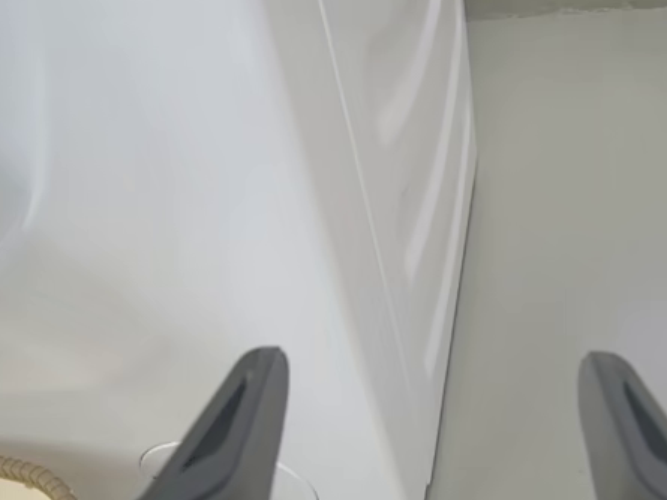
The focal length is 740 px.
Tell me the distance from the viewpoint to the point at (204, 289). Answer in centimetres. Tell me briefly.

The point at (204, 289) sits 31 cm from the camera.

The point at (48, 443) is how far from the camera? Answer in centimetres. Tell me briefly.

The estimated depth of the point at (48, 443) from the camera is 45 cm.

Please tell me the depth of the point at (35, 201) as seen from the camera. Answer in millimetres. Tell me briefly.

From where the picture was taken, the point at (35, 201) is about 300 mm away.

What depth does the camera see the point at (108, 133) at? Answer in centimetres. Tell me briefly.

From the viewpoint of this photo, the point at (108, 133) is 26 cm away.

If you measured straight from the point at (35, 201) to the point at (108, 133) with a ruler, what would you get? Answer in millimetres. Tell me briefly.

A string stretched from the point at (35, 201) to the point at (108, 133) would measure 57 mm.

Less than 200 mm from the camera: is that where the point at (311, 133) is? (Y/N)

N

